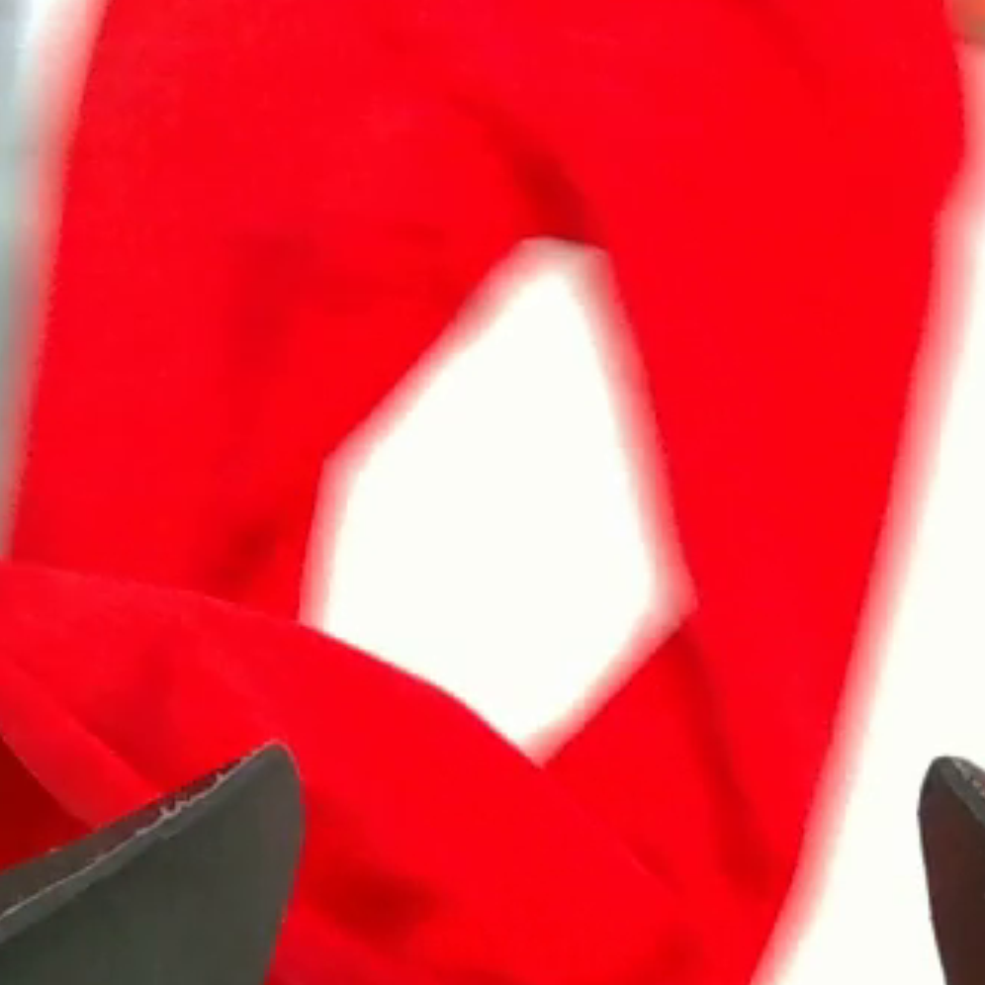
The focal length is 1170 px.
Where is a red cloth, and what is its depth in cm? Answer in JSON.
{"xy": [330, 117], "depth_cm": 53.7}
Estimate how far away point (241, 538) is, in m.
0.46
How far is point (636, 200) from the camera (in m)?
0.51
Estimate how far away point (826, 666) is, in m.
0.44
